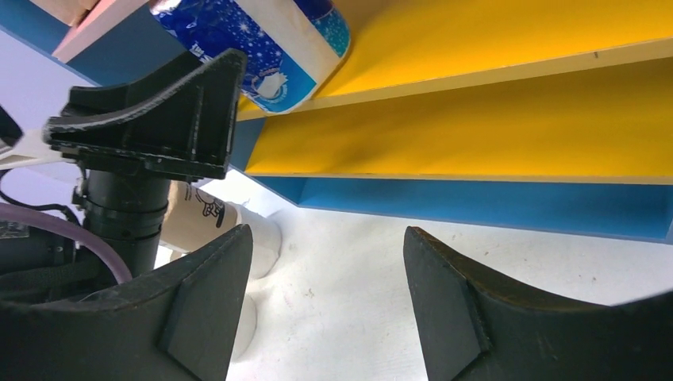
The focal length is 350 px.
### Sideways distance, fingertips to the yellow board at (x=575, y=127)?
Looks like 20 cm right.

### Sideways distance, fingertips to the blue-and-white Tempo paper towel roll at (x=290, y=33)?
Looks like 3 cm left.

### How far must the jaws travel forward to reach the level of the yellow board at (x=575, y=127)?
About 14 cm.

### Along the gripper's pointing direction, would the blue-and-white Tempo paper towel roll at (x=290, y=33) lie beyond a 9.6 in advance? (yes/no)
No

